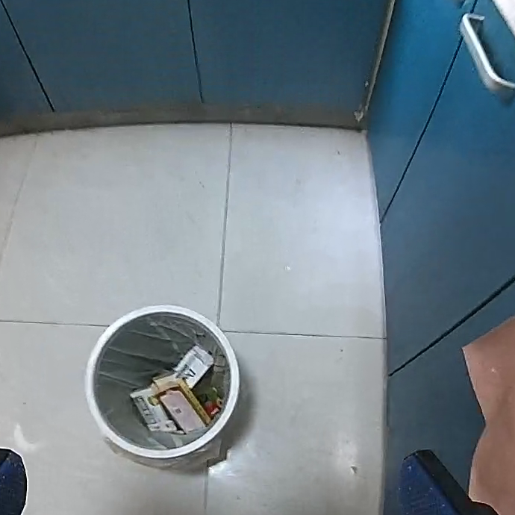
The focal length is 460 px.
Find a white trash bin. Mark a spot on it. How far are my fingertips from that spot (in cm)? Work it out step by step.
Where the fingertips would meet: pixel (213, 450), depth: about 12.9 cm
White trash bin: pixel (145, 343), depth: about 82.9 cm
Ahead = object depth - fingertip depth = 82.9 - 12.9 = 70.0 cm
Right of the fingertips: about -11.6 cm
Down from the fingertips: about 0.0 cm
Distance = sqrt(ahead^2 + right^2 + down^2) = sqrt(70.0^2 + (-11.6)^2 + 0.0^2) = 71.0 cm
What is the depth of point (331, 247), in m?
1.060
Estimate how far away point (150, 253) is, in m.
1.096
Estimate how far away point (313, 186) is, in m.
1.115
